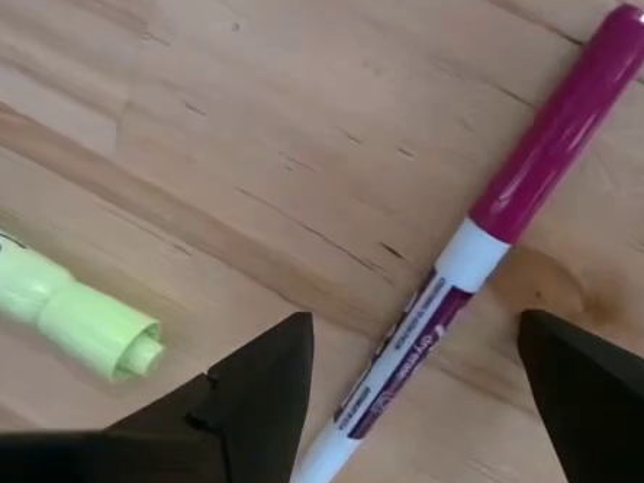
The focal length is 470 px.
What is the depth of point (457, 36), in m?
0.086
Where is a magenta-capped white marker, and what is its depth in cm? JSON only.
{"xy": [488, 251], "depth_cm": 8.8}
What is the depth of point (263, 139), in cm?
9.9
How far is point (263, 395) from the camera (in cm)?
7.2
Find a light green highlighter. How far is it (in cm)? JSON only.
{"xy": [31, 283], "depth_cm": 11.0}
